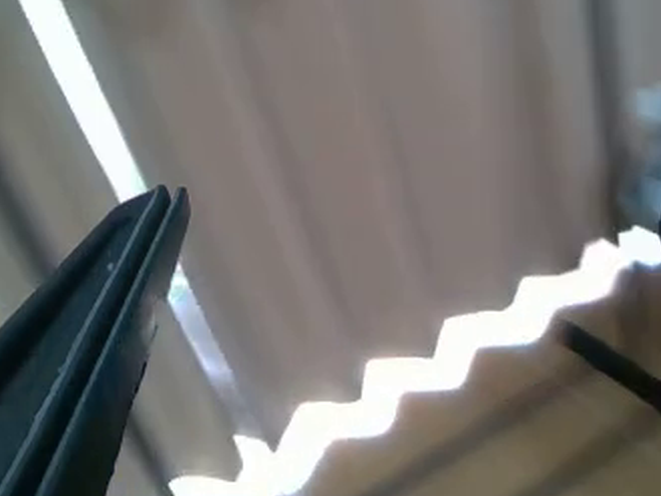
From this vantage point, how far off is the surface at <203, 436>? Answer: 1117 millimetres
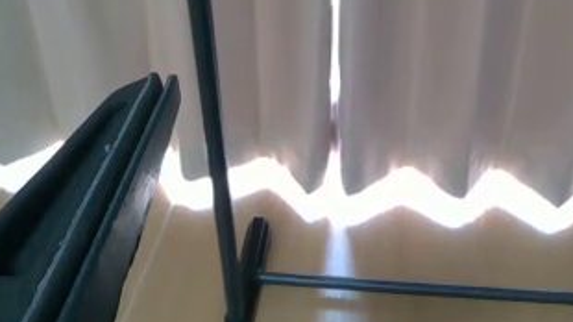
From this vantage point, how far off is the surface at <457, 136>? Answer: 931 millimetres
